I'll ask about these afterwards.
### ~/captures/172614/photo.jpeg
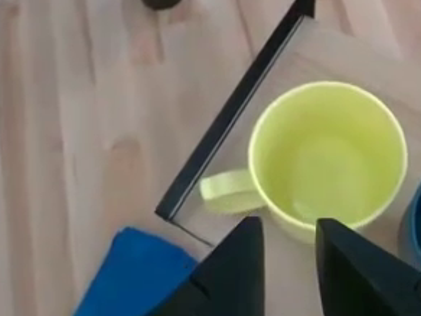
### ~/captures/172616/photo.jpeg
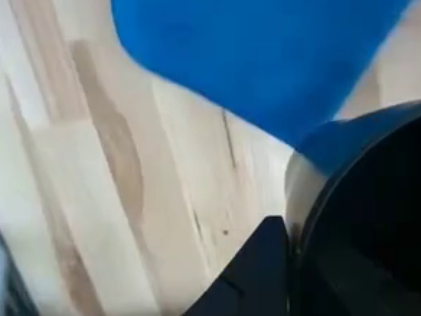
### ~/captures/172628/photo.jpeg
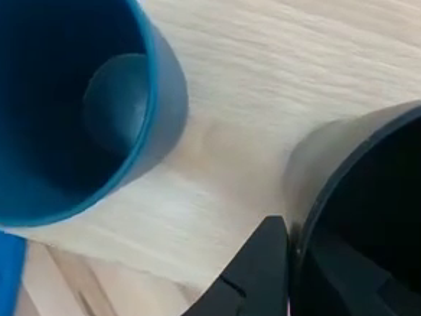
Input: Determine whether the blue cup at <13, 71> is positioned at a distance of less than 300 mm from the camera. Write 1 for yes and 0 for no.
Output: 1
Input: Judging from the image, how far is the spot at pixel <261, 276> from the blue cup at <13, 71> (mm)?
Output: Best guess: 145 mm.
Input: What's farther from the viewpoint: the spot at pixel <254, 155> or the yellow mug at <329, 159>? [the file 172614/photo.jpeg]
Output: My answer is the yellow mug at <329, 159>.
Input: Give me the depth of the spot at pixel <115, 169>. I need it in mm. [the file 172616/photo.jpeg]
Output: It's about 316 mm away.
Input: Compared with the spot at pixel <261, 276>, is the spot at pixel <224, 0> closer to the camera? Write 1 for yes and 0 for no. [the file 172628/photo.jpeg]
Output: 0
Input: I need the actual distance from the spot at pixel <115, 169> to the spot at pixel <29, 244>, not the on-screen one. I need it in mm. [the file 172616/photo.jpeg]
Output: ~94 mm
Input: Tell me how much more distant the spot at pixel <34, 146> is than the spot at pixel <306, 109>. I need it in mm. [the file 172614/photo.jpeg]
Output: 280 mm.
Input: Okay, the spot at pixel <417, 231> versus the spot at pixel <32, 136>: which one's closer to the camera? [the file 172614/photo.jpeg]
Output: Pretty sure it's the spot at pixel <417, 231>.
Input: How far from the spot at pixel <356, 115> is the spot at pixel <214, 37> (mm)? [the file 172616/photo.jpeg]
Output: roughly 96 mm
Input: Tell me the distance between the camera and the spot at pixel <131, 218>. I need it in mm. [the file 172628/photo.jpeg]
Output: That's 237 mm.
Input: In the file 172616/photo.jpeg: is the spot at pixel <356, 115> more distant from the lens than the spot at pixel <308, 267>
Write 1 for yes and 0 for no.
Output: 1
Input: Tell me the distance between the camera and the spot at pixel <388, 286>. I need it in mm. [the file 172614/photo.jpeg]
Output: 71 mm.
